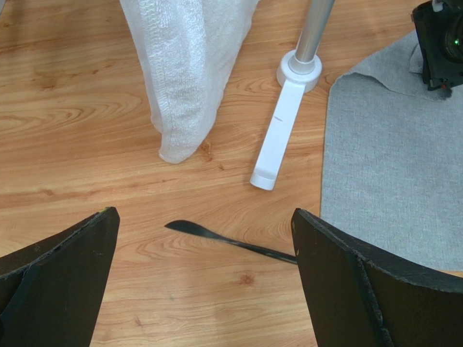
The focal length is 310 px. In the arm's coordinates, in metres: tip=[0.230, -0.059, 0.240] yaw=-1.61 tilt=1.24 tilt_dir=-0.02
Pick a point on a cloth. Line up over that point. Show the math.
Cloth: at (417, 176)
Going straight down, the gripper lands at: (213, 263)
Gap right in the image ≈ 0.262 m
Gap up in the image ≈ 0.110 m
Image right, in the arm's axes = (cos(yaw), sin(yaw)) = (cos(-1.61), sin(-1.61)) = (-0.039, -0.999)
Image up, in the arm's axes = (-sin(yaw), cos(yaw)) = (0.999, -0.039)
Move = gap right · image right + gap up · image up = 0.262 · (-0.039, -0.999) + 0.110 · (0.999, -0.039) = (0.100, -0.266) m
New position = tip + move = (0.230, -0.059) + (0.100, -0.266) = (0.330, -0.325) m
Length of the move = √(0.100² + (-0.266)²) = 0.284 m
Lined up before the move (within 0.02 m)? 0.284 ≥ 0.02, so no
